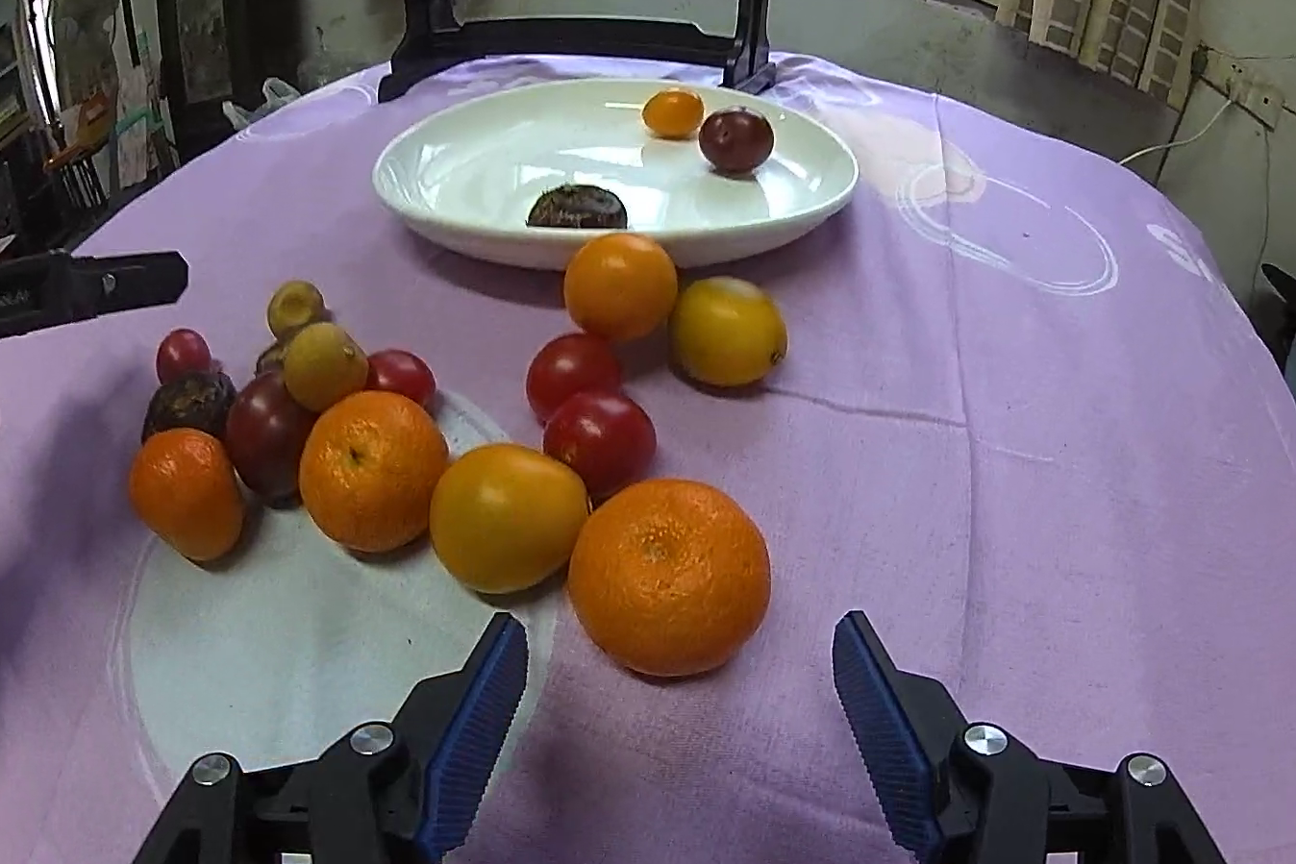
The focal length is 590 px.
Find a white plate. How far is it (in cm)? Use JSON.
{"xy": [467, 170], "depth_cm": 29.8}
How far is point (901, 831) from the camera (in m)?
0.071
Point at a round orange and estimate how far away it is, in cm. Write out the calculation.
Pixel: (670, 565)
Edges: (599, 507), (739, 647)
Span in pixels = √((739 - 599)² + (647 - 507)²) = 198 px
Physical span ≈ 4.3 cm
Depth = focal length × physical span / span in pixels = 590 × 4.3 / 198 = 12.8 cm
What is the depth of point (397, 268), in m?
0.242
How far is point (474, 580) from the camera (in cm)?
13.5
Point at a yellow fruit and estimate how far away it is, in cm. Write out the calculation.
Pixel: (724, 327)
Edges: (670, 332), (786, 332)
Span in pixels = 786 - 670 = 116 px
Physical span ≈ 3.8 cm
Depth = focal length × physical span / span in pixels = 590 × 3.8 / 116 = 19.3 cm
